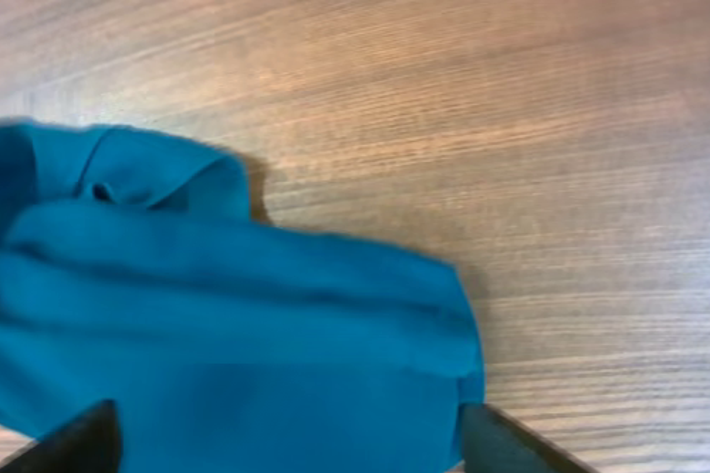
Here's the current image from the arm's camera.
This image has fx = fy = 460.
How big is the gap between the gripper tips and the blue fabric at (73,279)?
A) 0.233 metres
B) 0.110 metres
A
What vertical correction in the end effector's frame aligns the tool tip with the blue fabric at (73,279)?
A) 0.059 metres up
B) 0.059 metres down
B
